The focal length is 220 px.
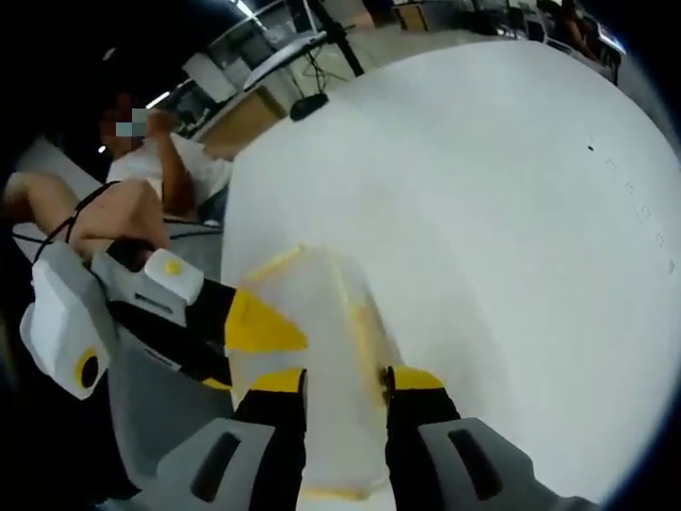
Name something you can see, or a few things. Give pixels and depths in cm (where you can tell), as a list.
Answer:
- container (319, 340): 20.7 cm
- table (511, 212): 17.0 cm
- seated person (160, 170)

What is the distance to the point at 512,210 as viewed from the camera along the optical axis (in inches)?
6.71

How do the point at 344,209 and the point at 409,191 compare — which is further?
the point at 344,209

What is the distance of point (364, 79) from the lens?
41.2cm

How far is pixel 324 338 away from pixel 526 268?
0.197m

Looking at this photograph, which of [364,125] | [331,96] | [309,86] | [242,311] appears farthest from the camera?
[309,86]

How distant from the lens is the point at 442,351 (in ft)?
0.517

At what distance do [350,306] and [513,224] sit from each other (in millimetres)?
176

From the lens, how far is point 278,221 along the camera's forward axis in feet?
0.994

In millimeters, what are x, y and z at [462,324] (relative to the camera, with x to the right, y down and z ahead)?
(95, 49, 159)

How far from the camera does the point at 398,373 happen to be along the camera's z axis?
0.314ft

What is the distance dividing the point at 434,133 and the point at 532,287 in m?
0.225

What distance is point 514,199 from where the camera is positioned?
17.2 cm

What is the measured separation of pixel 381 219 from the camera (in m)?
0.230

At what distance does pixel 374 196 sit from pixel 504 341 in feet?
0.654

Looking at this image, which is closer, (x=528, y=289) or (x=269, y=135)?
(x=528, y=289)

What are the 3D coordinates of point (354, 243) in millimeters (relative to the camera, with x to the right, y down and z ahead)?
(11, -20, 234)

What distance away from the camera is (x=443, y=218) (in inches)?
7.90
